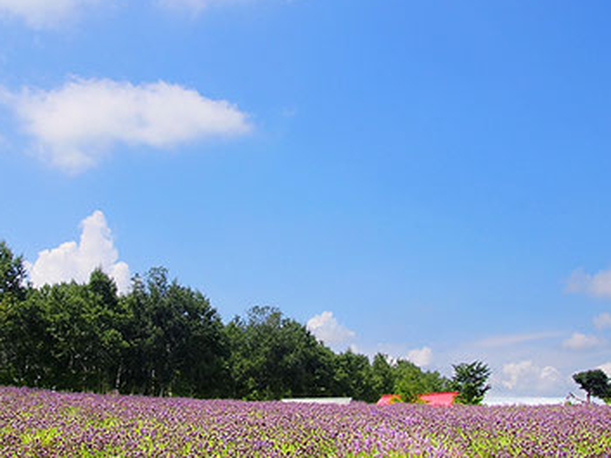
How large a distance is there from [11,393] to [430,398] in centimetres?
2846

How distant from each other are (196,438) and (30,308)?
1455 inches

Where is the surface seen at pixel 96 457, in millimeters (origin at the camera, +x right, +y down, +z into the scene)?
(-2535, 2751, 7000)

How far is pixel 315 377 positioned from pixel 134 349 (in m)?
26.8

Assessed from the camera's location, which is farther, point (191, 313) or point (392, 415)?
point (191, 313)

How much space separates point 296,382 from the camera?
211ft

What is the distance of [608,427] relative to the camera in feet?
26.3

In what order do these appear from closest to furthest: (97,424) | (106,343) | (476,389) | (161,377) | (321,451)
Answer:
(321,451), (97,424), (476,389), (106,343), (161,377)

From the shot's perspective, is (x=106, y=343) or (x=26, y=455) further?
(x=106, y=343)

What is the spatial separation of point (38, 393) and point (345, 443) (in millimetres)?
12862

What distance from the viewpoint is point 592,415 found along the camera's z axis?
1007 cm

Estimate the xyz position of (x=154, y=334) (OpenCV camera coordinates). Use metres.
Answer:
(-13.22, 9.21, 50.58)

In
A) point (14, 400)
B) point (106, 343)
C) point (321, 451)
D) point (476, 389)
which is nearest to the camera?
point (321, 451)

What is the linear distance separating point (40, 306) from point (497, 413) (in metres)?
38.4

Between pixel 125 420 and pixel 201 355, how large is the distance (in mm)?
47750

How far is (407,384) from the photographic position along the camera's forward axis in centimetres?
3200

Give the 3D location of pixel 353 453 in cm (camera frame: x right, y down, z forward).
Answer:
(50, 242, 650)

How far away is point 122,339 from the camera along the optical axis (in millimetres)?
46324

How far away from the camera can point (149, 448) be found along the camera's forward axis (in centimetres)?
726

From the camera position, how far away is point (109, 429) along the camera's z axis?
27.7 ft

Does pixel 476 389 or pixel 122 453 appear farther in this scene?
pixel 476 389

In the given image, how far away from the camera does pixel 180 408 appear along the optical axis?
37.4ft

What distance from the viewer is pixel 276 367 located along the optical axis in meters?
62.5
